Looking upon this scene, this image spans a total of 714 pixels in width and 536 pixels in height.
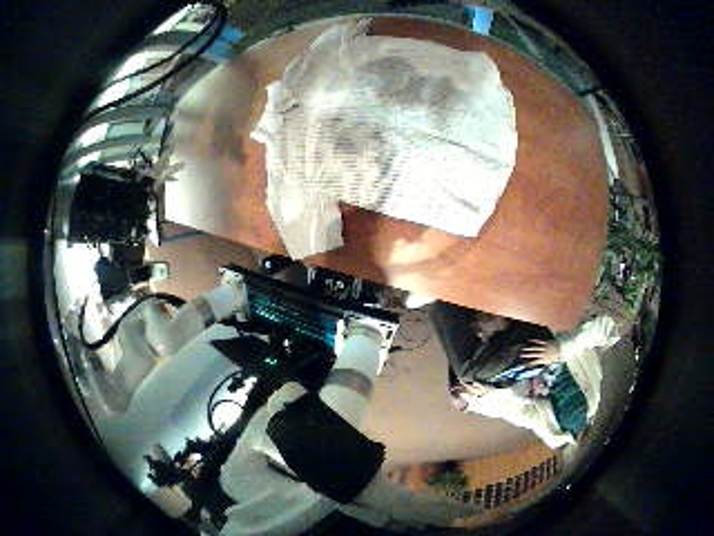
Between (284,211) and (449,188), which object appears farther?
(284,211)

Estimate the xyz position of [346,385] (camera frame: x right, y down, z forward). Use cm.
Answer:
(-0.8, 21.0, 25.3)

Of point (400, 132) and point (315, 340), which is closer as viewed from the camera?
point (400, 132)

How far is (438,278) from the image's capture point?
10.34 inches

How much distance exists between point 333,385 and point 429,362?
1.309 meters

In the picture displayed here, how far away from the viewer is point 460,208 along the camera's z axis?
22.1cm

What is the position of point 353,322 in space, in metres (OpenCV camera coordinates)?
(0.005, 0.143, 0.396)

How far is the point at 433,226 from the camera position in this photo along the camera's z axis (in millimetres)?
241

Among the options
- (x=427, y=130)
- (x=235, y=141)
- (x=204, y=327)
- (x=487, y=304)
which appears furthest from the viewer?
(x=204, y=327)

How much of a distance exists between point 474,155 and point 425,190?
3.98 inches

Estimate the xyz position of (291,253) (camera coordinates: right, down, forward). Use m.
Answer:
(-0.117, -0.020, 0.316)

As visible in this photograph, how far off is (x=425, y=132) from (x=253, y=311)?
0.653 metres

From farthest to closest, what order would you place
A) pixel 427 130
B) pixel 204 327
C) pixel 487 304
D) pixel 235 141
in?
pixel 204 327
pixel 235 141
pixel 487 304
pixel 427 130

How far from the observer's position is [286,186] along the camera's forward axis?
27.5 centimetres

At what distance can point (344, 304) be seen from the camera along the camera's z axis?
0.415 metres

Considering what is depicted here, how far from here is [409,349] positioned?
120.2cm

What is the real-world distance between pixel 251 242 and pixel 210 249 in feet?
5.929

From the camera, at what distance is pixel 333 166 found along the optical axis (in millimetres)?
245

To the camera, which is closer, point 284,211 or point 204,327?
point 284,211

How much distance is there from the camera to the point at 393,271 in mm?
283

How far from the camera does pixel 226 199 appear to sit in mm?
352

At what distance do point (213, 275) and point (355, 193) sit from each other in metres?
2.231

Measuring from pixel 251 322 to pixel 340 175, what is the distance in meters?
0.563
